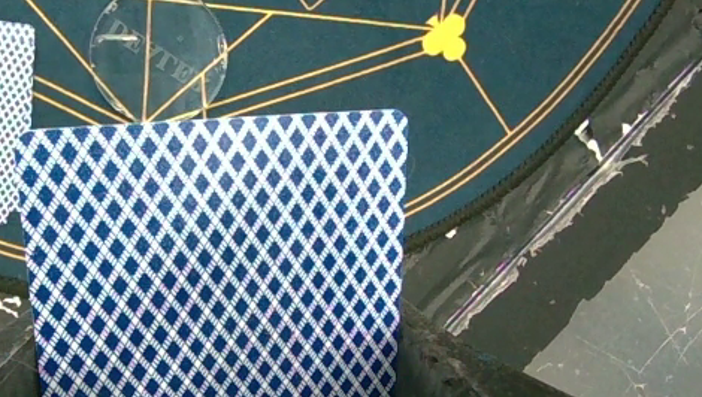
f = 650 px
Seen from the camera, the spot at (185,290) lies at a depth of 101 millimetres.
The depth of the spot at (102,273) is 95 millimetres.
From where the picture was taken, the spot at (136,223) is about 96 millimetres away.
